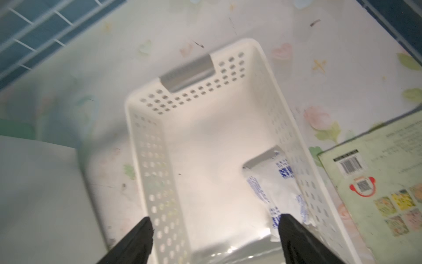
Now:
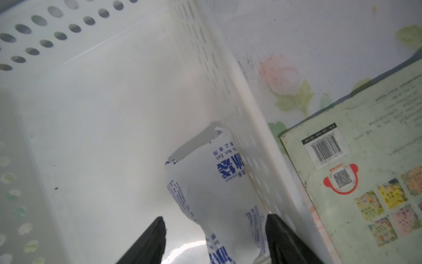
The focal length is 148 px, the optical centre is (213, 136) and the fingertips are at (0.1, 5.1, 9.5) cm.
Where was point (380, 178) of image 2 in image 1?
[392, 188]
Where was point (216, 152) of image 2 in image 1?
[278, 162]
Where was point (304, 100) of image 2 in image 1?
[334, 134]
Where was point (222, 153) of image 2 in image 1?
[281, 164]
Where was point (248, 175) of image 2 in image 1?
[296, 178]
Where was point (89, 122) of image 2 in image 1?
[200, 140]
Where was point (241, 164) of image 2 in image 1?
[291, 171]
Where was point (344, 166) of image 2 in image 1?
[364, 178]
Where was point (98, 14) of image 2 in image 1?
[216, 87]
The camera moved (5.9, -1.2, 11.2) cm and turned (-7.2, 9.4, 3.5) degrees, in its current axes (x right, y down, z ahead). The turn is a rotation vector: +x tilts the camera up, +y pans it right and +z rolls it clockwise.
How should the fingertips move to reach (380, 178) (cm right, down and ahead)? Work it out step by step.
In image 1: (392, 188)
Lens distortion: small
Corrected for the turn = (392, 188) rotated by (7.2, -9.4, -3.5) degrees = (340, 153)
Disparity in x = 340 − 380 = -40 px
Pixels from centre = 340 − 213 = 127 px
Depth = (focal length × move right − pixels from centre × move ahead) ÷ disparity = (148 × 5.9 − 127 × 11.2) ÷ (-40) = (873.2 − 1422.4) ÷ (-40) = -549.2 ÷ (-40) = 13.7 cm
Right of the camera ≈ 15.5 cm
Down from the camera ≈ 3.5 cm
From the fingertips = (right, down, depth) − fingertips = (15.5, 3.5, 13.7) − (0.1, 5.1, 9.5) = (15.4, -1.6, 4.2) cm
Between the fingers? no
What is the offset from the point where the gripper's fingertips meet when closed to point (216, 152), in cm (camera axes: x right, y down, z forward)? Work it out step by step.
In image 1: (278, 162)
Lens distortion: small
Corrected for the turn = (278, 162) rotated by (7.2, -9.4, -3.5) degrees = (251, 139)
Disparity in x = 251 − 216 = 35 px
Pixels from centre = 251 − 213 = 38 px
Depth = (focal length × move right − pixels from centre × move ahead) ÷ disparity = (148 × 5.9 − 38 × 11.2) ÷ 35 = (873.2 − 425.6) ÷ 35 = 447.6 ÷ 35 = 12.8 cm
Right of the camera ≈ 0.3 cm
Down from the camera ≈ 1.2 cm
From the fingertips = (right, down, depth) − fingertips = (0.3, 1.2, 12.8) − (0.1, 5.1, 9.5) = (0.2, -3.9, 3.3) cm
Between the fingers? no
